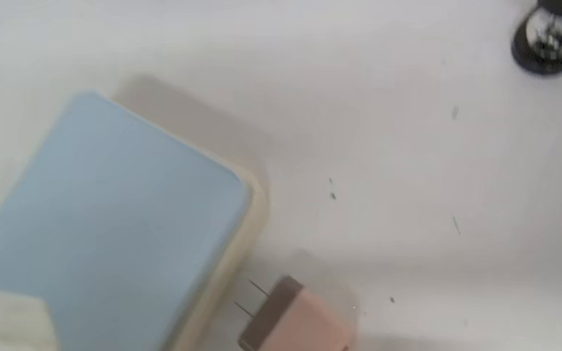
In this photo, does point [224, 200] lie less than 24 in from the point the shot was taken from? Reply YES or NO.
YES
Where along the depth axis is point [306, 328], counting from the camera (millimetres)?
224 mm
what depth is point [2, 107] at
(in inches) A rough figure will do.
14 in
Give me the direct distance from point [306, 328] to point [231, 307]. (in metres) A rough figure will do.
0.06 m
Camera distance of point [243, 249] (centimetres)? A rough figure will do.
27 cm
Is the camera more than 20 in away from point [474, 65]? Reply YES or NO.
NO
